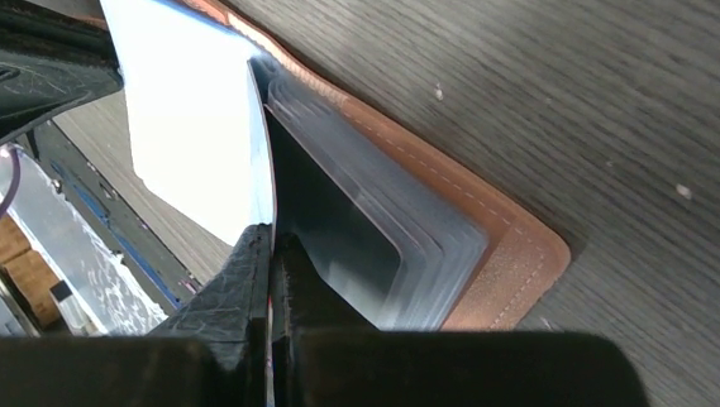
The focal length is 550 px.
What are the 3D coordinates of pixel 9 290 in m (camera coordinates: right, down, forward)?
(-2.486, 0.625, 3.608)

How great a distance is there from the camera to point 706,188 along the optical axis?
0.09 m

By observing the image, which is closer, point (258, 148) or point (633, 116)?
point (633, 116)

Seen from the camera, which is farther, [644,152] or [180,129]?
[180,129]

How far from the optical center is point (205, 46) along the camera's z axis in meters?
0.15

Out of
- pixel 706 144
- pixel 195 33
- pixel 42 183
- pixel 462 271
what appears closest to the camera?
pixel 706 144

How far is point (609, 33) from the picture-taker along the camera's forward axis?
0.09m

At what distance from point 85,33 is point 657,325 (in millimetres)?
188

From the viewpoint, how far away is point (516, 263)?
12.0cm

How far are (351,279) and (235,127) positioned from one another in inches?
2.48

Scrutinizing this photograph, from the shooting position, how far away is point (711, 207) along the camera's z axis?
0.09 meters

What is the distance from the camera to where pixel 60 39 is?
0.590ft

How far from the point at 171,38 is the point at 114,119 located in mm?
120

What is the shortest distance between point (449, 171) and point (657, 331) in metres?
0.05

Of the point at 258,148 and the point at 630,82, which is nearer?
the point at 630,82

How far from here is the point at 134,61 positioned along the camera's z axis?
174 mm

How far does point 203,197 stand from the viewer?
0.669 ft

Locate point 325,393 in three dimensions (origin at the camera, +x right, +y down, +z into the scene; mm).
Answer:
(-2, 11, 33)

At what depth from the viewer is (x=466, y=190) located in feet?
0.39

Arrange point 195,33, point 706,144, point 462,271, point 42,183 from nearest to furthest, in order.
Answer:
point 706,144 → point 462,271 → point 195,33 → point 42,183

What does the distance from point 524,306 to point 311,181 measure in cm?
5.4

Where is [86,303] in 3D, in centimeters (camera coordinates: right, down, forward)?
(-38.2, 14.2, 72.8)

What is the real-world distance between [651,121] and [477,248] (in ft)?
0.14
